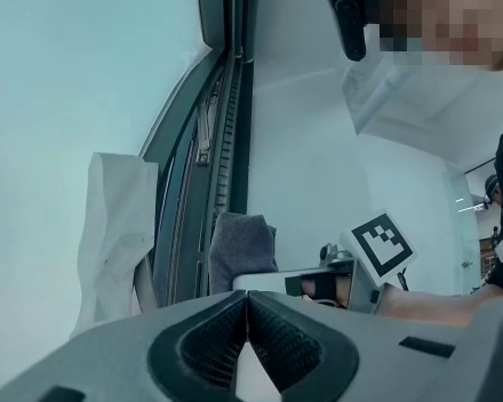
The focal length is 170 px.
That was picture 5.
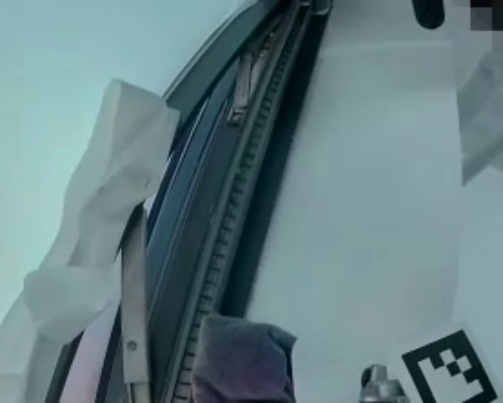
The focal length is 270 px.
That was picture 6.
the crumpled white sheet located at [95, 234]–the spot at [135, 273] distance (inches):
2.7
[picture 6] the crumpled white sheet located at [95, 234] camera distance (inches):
9.7
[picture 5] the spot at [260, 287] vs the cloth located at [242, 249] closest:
spot at [260, 287]
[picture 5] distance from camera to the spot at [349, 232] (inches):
6.0
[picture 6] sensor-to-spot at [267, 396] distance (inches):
6.3
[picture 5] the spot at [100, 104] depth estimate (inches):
5.7
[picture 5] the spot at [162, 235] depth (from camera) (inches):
9.9
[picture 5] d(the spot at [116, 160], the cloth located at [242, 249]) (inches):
7.3
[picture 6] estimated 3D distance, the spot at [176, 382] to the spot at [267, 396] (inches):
4.6
